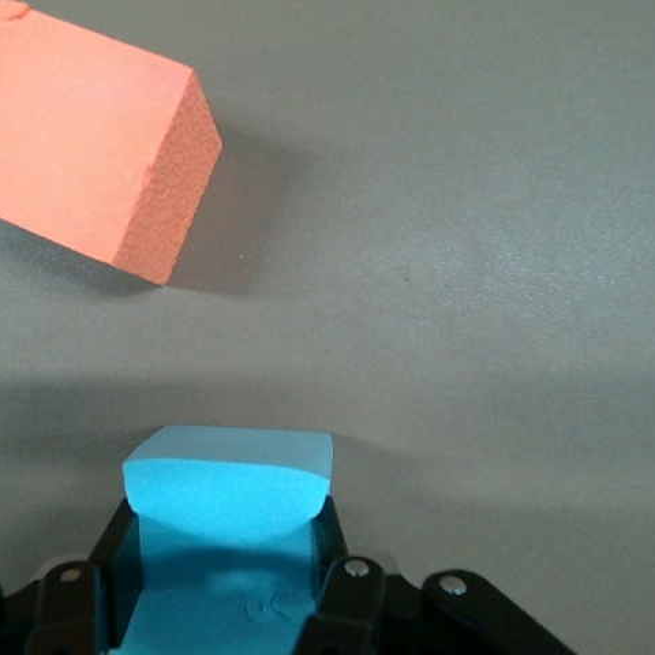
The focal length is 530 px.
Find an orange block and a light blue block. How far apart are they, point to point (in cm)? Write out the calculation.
Orange block: at (67, 142), depth ≈ 14.9 cm
Light blue block: at (229, 486), depth ≈ 13.9 cm
Offset across the image ≈ 10.5 cm
Depth offset = 14.9 - 13.9 = 1.0 cm
Total distance = √(offset across the image² + depth offset²) = √(10.5² + 1.0²) = 10.5 cm
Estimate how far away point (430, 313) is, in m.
0.198
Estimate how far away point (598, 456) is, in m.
0.192
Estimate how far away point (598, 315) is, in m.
0.193
